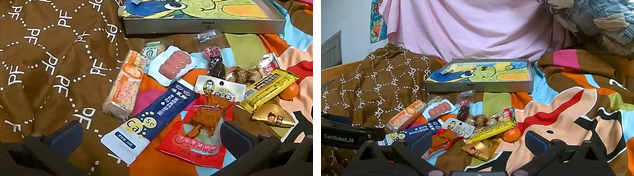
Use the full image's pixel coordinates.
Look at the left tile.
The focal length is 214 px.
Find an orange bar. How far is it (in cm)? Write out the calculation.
Pixel: (126, 84)
Opposite edges: (115, 80), (138, 90)
Span in pixels = sqrt((138 - 115)^2 + (90 - 80)^2) = 25 px
Actual span: about 3.4 cm
Depth = focal length * actual span / span in pixels = 214 * 3.4 / 25 = 29.1 cm
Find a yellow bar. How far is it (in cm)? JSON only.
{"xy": [270, 86], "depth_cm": 29.9}
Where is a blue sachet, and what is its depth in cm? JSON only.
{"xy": [149, 120], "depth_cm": 26.1}
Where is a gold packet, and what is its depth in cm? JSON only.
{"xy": [272, 116], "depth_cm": 25.4}
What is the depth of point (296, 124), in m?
0.24
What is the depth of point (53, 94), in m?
0.27
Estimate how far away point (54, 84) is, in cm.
27.9
